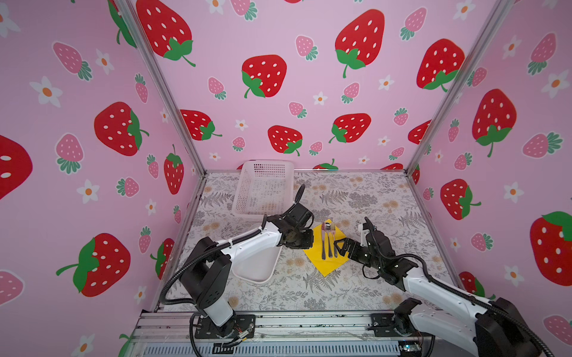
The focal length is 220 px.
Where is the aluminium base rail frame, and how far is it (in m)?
(327, 333), 0.743 m
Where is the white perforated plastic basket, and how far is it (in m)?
(263, 186), 1.170 m
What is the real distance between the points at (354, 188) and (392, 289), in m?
0.521
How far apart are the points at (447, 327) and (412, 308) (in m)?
0.123
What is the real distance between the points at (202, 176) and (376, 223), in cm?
98.0
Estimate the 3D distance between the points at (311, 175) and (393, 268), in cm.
70.6
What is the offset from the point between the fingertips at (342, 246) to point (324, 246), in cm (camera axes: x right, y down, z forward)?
-5.8, 2.4, 8.7
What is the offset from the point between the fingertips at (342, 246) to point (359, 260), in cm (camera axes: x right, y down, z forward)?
3.6, 2.2, -10.7
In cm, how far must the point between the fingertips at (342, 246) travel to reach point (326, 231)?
13.3
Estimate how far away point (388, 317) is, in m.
0.766
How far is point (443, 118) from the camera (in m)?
0.996
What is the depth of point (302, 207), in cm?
68.8
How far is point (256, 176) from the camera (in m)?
1.198
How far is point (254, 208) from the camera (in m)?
1.074
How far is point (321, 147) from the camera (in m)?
1.164
